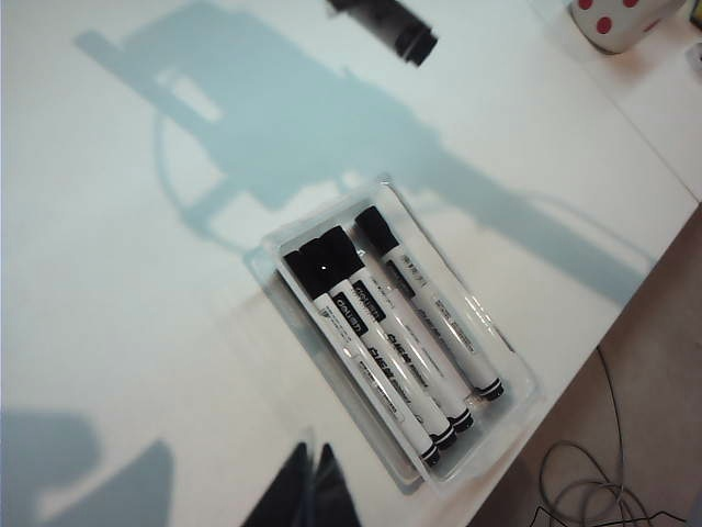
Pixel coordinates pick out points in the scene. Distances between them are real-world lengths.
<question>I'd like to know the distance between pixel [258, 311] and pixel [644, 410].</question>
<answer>144.2 centimeters</answer>
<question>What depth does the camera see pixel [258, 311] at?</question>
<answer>28.1 centimeters</answer>
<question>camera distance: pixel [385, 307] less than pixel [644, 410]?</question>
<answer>yep</answer>
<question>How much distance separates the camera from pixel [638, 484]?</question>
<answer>128.7 centimeters</answer>
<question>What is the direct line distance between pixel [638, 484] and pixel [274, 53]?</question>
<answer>140.9 centimeters</answer>
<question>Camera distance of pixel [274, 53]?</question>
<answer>35.8 centimeters</answer>
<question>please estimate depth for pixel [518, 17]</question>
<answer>50.2 centimeters</answer>
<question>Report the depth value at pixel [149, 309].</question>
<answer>25.9 centimeters</answer>
